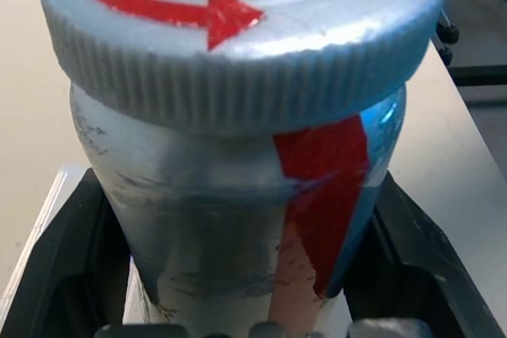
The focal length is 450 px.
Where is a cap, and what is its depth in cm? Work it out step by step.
Pixel: (268, 9)
Edge pixels: (44, 11), (438, 11)
Size in pixels = 438 - 44 = 394 px
Real size ≈ 5.5 cm
Distance = focal length × real size / size in pixels = 450 × 5.5 / 394 = 6.3 cm
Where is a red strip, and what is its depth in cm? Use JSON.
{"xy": [326, 157], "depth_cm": 6.5}
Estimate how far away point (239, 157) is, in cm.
6.3
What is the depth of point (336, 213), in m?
0.075
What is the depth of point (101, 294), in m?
0.090
